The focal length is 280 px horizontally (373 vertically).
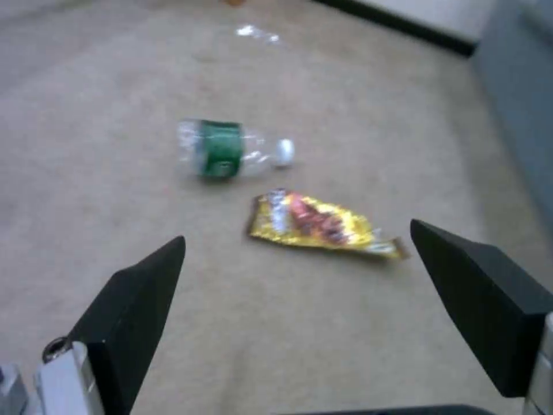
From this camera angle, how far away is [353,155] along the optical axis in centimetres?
53.1

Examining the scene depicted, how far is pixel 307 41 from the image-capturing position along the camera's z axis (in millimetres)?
852

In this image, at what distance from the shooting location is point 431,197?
0.501 meters

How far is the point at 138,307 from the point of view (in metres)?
0.084

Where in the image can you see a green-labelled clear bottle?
[222,149]

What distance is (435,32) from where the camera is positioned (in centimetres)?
105.9

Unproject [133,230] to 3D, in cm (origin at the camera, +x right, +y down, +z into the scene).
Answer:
(-17.2, 2.4, 34.1)

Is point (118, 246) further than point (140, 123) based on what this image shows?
No

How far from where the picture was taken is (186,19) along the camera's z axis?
2.537 ft

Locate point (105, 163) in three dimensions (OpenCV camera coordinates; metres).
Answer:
(-0.241, -0.044, 0.399)

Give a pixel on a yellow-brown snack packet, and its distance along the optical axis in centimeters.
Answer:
[322, 225], 38.2 centimeters

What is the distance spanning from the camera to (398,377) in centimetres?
29.5

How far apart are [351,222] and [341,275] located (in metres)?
0.060

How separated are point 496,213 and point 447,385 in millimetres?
330

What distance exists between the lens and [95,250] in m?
0.316

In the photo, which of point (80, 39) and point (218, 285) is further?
point (80, 39)

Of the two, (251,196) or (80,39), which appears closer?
(251,196)

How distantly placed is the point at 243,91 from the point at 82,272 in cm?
40.1
